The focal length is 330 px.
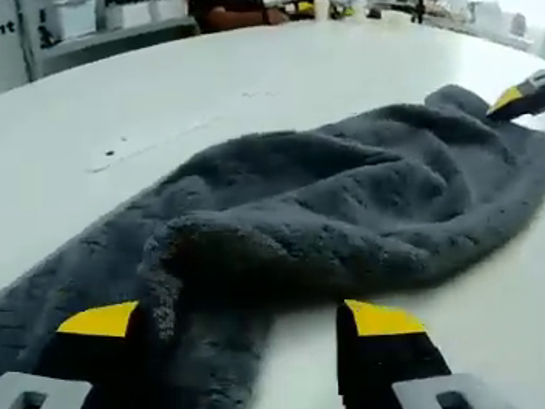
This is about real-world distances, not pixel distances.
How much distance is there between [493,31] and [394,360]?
3.780 meters

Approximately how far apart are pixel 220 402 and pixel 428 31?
1.678m

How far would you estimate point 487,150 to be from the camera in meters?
0.329

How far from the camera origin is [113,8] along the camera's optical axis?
1.762 m

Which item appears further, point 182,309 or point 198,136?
point 198,136

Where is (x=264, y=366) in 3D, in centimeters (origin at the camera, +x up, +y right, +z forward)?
(-8.7, -0.2, 15.9)

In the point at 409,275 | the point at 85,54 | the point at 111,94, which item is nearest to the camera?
the point at 409,275

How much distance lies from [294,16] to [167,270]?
144.0 centimetres

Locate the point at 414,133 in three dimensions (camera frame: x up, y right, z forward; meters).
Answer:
(0.075, 0.162, 0.338)

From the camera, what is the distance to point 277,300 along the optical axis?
194 millimetres

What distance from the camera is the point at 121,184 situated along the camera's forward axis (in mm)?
287

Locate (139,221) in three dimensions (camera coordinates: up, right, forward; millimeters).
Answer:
(-14, -97, 227)

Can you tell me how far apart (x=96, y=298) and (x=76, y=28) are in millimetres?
2146

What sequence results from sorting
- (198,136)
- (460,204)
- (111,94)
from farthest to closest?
(111,94) → (198,136) → (460,204)

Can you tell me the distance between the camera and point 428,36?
114.3 centimetres

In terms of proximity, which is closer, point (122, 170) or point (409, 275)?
point (409, 275)

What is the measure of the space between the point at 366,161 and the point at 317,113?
0.556 feet

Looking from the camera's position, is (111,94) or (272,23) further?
(272,23)

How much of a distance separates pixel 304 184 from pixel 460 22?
3653 mm

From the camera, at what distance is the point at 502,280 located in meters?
0.195

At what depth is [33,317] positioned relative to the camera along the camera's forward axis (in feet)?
0.517

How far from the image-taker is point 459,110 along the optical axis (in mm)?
359

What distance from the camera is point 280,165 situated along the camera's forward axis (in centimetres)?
28.1
